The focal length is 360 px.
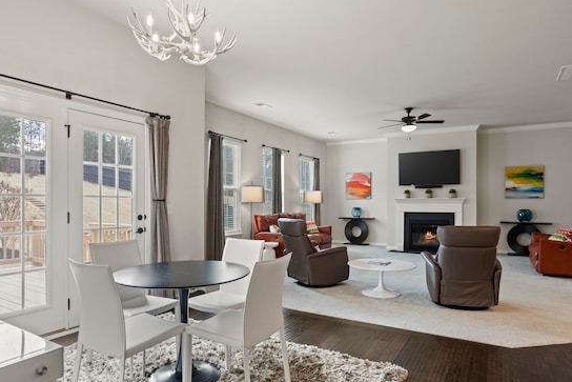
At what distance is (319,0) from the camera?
3.24 meters

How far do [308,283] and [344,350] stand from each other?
6.95ft

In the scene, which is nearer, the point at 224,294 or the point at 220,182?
the point at 224,294

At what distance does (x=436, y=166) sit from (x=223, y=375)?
24.7ft

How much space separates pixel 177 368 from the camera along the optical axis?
8.15ft

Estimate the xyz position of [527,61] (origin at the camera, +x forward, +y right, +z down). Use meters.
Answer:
(4.49, 3.01, -1.61)

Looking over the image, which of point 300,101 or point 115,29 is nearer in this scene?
point 115,29

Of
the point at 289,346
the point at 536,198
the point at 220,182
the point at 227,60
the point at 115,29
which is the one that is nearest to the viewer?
the point at 289,346

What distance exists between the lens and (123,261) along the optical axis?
9.77 ft

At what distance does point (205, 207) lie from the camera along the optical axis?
6.19m

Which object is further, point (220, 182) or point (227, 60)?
point (220, 182)

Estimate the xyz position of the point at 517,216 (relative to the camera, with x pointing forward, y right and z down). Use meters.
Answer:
(8.10, 5.31, 0.58)

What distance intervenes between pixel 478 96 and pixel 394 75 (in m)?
1.92

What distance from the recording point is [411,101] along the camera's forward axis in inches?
249

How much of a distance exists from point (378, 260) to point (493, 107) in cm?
394

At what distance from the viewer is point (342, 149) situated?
34.4 ft

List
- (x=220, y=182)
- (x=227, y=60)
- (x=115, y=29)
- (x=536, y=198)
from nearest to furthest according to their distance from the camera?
1. (x=115, y=29)
2. (x=227, y=60)
3. (x=220, y=182)
4. (x=536, y=198)

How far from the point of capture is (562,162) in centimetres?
790

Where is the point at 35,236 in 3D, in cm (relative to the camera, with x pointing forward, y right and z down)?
(312, -216, 39)

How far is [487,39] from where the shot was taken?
3.92m

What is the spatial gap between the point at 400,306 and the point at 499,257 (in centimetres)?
496

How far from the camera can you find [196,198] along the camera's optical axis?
4.61 m

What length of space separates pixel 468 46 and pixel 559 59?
1.32 m
